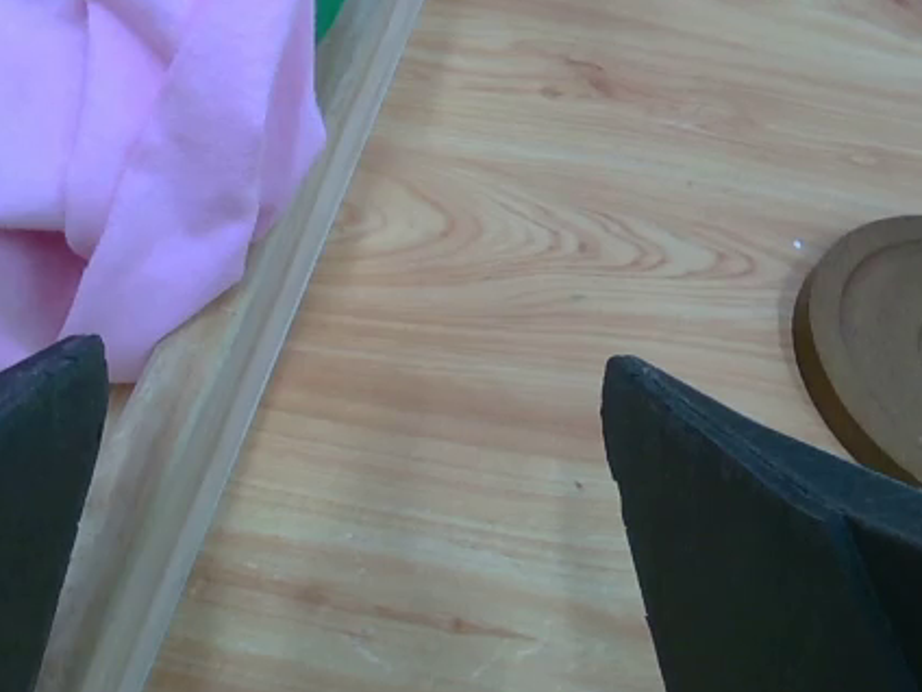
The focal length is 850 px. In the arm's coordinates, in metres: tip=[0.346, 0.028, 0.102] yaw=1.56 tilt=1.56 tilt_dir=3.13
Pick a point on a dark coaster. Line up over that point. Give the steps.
Dark coaster: at (916, 318)
Where the gripper would land: (339, 551)
Error right in the picture ≈ 0.174 m
Error up in the picture ≈ 0.075 m
Picture right, in the arm's axes = (cos(yaw), sin(yaw)) = (cos(1.56), sin(1.56)) = (0.011, 1.000)
Picture up, in the arm's axes = (-sin(yaw), cos(yaw)) = (-1.000, 0.011)
Move = error right × picture right + error up × picture up = 0.174 × (0.011, 1.000) + 0.075 × (-1.000, 0.011) = (-0.073, 0.175) m
Goal = tip + move = (0.346, 0.028) + (-0.073, 0.175) = (0.273, 0.203) m
Distance to move = √((-0.073)² + 0.175²) = 0.190 m
Lined up before the move (within 0.02 m)? 0.190 ≥ 0.02, so no
